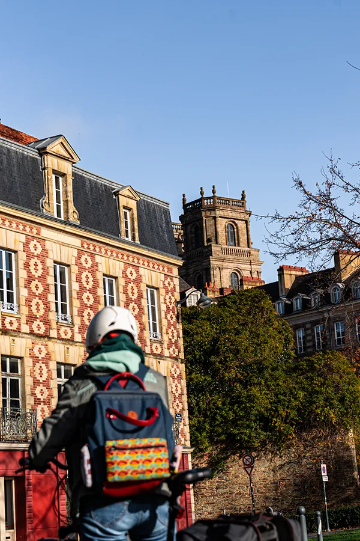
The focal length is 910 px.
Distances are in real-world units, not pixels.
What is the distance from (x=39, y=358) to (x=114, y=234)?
549 centimetres

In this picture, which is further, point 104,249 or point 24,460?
point 104,249

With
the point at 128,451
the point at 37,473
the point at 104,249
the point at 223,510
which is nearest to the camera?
the point at 128,451

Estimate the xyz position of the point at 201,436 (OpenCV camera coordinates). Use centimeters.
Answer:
(94, 708, 3872)

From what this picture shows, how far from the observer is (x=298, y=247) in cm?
1639

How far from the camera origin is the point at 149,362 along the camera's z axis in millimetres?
27469

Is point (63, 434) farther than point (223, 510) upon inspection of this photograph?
No

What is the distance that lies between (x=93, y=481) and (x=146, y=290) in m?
23.9

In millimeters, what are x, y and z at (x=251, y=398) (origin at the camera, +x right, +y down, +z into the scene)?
(3099, 5558, 39531)

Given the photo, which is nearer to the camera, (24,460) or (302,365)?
(24,460)

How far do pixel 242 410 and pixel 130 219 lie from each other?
1367cm

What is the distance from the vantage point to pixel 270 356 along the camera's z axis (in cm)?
4291

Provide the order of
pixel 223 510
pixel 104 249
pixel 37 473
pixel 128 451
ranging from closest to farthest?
pixel 128 451, pixel 37 473, pixel 104 249, pixel 223 510

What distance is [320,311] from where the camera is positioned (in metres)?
63.9

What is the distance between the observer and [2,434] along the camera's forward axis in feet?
71.9

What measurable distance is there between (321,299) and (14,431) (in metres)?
8.90

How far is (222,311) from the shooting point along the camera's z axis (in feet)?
145

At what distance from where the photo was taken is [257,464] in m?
38.9

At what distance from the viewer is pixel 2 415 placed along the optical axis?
72.1 ft

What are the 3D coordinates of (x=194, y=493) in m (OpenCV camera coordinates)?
(0.63, 9.92, 40.34)

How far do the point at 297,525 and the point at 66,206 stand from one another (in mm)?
21276

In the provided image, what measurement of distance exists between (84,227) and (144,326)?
12.5 ft

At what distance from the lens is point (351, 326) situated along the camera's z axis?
688 inches
